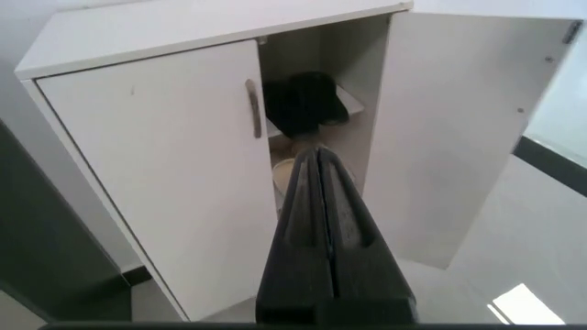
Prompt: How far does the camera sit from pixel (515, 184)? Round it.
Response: About 117 centimetres

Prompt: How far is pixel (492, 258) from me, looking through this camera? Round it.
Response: About 96 centimetres

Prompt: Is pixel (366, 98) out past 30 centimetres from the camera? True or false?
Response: True

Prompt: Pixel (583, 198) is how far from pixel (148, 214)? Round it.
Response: About 150 centimetres

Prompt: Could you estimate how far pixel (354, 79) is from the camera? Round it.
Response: About 61 centimetres

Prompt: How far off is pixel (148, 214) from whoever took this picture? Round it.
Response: About 46 centimetres

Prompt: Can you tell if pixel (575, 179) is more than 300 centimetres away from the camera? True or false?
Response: False

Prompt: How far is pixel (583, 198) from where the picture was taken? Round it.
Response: About 114 centimetres

